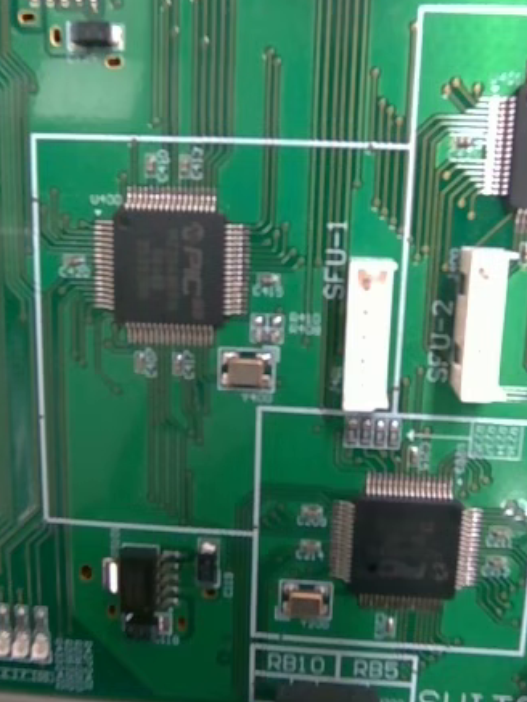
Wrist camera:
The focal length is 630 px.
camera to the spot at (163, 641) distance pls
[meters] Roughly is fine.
0.07m

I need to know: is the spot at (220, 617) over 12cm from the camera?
no

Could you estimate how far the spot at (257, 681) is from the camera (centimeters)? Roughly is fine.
7cm

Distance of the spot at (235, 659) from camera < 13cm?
yes

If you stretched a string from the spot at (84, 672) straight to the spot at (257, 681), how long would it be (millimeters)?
18mm

